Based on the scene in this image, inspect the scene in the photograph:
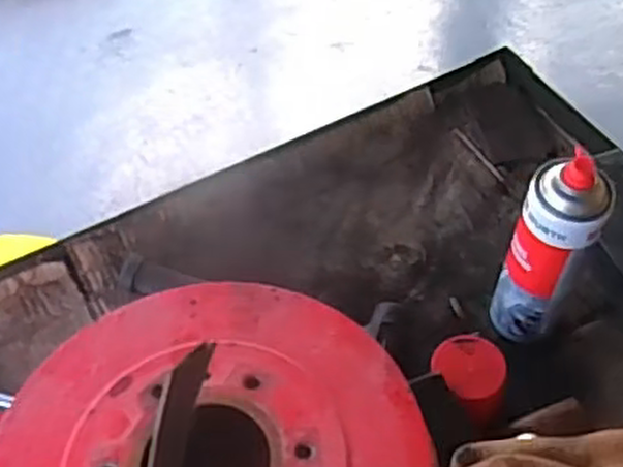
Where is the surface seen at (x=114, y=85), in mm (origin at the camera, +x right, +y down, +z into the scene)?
(-516, -388, 2099)

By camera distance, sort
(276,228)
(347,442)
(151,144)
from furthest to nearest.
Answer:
(151,144)
(276,228)
(347,442)

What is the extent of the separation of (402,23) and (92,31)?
88.0 cm

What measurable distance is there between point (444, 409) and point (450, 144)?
33.8 centimetres

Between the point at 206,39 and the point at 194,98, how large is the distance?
23.1 cm

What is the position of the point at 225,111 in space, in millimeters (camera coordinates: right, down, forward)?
(-219, -313, 2039)

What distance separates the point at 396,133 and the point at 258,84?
1.242 metres

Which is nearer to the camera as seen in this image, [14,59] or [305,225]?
[305,225]

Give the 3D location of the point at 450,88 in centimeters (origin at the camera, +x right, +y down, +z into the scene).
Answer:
(16.4, -17.1, 92.8)

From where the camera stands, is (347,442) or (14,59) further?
(14,59)

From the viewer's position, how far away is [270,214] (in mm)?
827

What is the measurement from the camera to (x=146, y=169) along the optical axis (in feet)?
6.473

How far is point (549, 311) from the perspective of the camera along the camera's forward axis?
0.693m

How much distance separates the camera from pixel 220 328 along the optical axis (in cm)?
63.6

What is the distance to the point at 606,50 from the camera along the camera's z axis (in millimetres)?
2155

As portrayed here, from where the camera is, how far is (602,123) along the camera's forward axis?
2.032 metres

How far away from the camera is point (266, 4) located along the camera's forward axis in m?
2.353

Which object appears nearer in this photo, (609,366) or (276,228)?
(609,366)

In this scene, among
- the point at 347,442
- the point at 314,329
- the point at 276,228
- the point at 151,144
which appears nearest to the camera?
the point at 347,442

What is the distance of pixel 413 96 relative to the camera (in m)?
0.898

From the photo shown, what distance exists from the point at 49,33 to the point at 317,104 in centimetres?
84.5

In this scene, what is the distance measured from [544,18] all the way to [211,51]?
954mm

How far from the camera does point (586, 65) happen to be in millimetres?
2136
